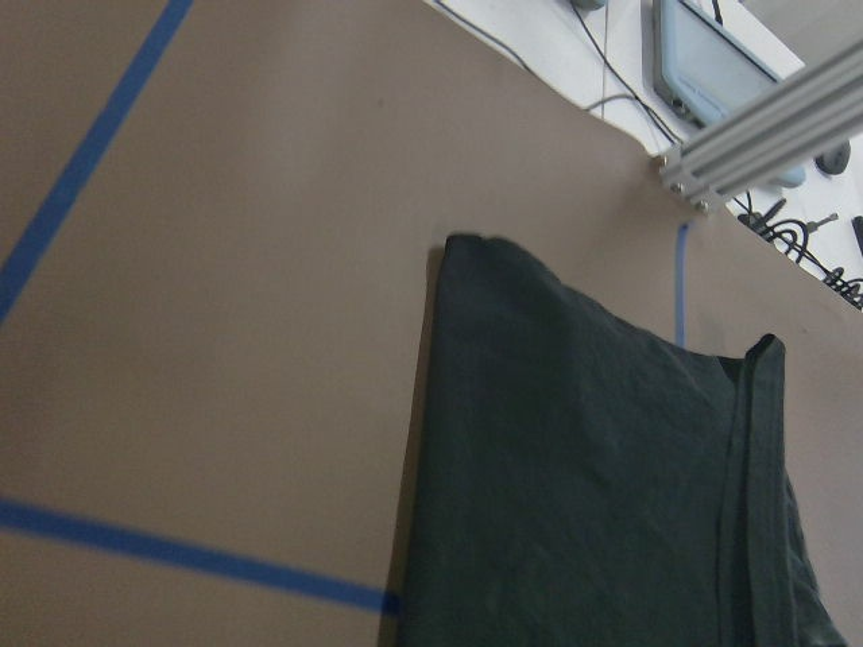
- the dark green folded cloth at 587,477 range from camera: 375 mm.
